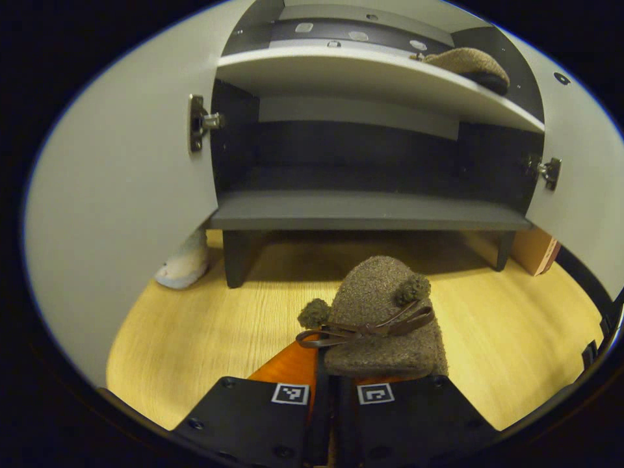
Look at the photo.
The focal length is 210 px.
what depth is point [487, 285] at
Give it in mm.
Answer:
253
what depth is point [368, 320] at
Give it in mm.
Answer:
113
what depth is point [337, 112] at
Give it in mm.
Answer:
357
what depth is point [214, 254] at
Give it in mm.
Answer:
352
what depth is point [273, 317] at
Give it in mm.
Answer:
242
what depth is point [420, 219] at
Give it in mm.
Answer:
201
